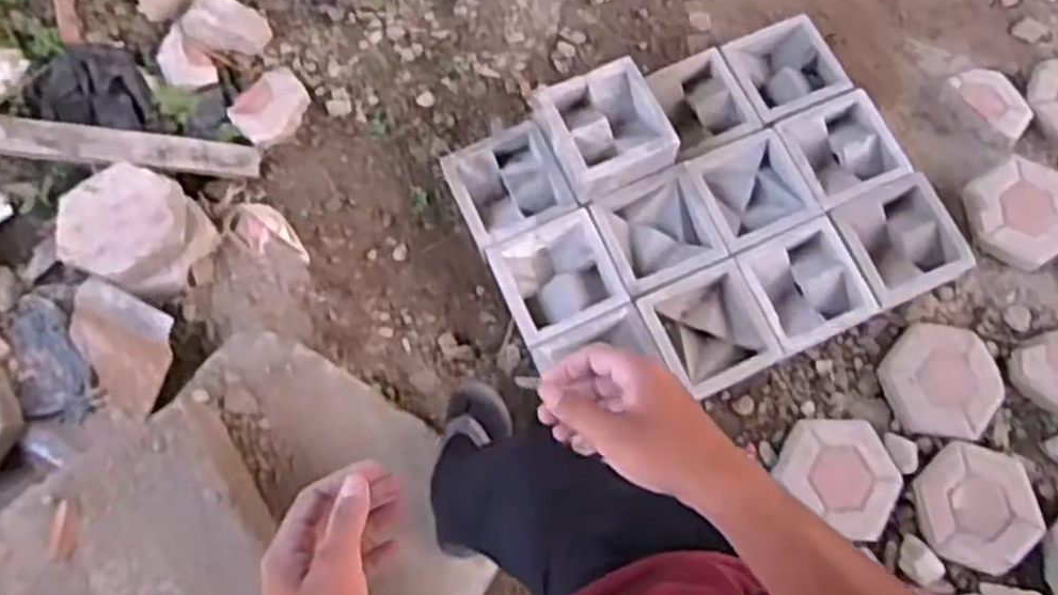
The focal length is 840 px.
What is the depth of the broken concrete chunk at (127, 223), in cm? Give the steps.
Edges: (61, 197), (206, 258)
Real span ~ 28.4 cm
Apparent span = sqrt((206 - 61)**2 + (258 - 197)**2) = 157 px
Distance = focal length * real span / apparent span = 840 * 28.4 / 157 = 151.9 cm
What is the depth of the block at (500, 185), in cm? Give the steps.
Edges: (457, 205), (556, 162)
Real span ~ 20.9 cm
Apparent span = sqrt((556 - 457)**2 + (205 - 162)**2) = 108 px
Distance = focal length * real span / apparent span = 840 * 20.9 / 108 = 162.6 cm
